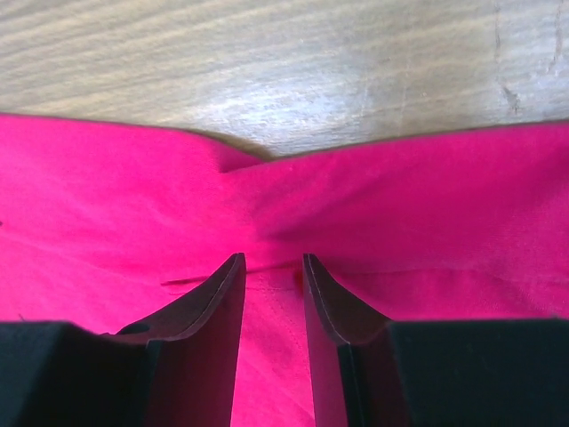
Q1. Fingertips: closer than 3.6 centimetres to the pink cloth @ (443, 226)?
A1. No.

